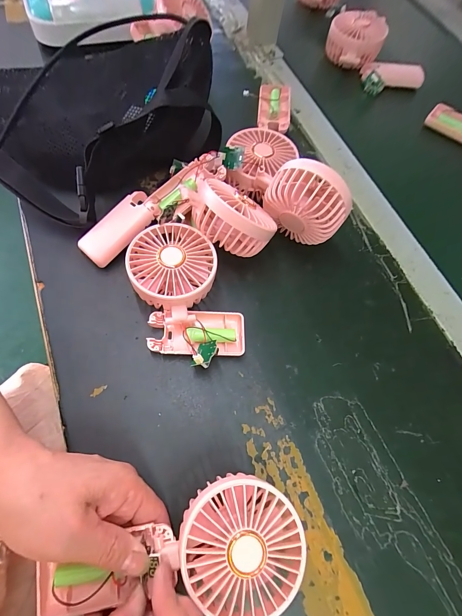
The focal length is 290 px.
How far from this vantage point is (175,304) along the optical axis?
10.78 inches

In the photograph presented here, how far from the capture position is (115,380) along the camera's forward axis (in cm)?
26.6

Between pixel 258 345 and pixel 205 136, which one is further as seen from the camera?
pixel 205 136

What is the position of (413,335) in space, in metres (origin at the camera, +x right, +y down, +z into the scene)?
(0.191, 0.033, 0.324)

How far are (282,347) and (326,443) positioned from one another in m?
0.098

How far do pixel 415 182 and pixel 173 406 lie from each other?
1.585 feet

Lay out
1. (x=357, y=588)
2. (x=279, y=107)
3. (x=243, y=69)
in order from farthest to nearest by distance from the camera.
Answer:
(x=243, y=69), (x=279, y=107), (x=357, y=588)

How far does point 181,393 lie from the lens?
0.882 feet

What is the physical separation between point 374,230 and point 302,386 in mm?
216

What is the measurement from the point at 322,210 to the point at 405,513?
0.917ft

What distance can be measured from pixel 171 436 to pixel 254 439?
7.6 centimetres

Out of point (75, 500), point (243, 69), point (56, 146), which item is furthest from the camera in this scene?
point (243, 69)

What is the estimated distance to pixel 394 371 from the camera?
0.999ft

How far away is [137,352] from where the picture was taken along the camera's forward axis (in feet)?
0.923

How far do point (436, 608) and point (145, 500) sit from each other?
0.243 m

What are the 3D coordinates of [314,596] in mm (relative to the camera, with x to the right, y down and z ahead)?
(64, 227, 214)

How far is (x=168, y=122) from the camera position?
1.044ft

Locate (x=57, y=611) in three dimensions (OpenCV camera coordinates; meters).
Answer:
(-0.119, 0.207, 0.171)

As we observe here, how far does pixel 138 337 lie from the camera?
28.7 centimetres

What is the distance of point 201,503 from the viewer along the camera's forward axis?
19.0 cm

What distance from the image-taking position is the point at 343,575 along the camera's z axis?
22.3 centimetres

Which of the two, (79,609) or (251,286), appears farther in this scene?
(251,286)
